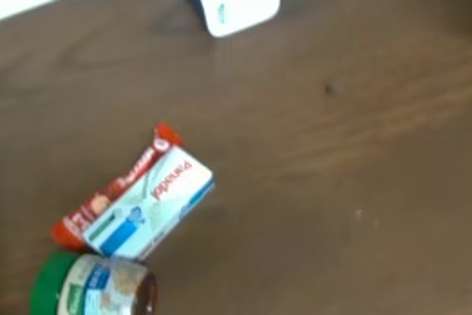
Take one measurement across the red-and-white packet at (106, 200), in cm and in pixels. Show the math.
True size ≈ 15.1 cm
Edges: (60, 244), (176, 135)
Size in the image = √((176 - 60)² + (244 - 135)²) = 159 px
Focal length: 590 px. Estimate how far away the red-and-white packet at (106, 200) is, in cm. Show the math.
Depth = focal length · true size / size in the image = 590 · 15.1 / 159 = 56.0 cm
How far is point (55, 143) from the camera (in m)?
0.608
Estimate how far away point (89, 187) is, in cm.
57.6
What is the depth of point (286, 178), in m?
0.564
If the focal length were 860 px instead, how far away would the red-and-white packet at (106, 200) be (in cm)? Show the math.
Depth = focal length · true size / size in the image = 860 · 15.1 / 159 = 81.7 cm
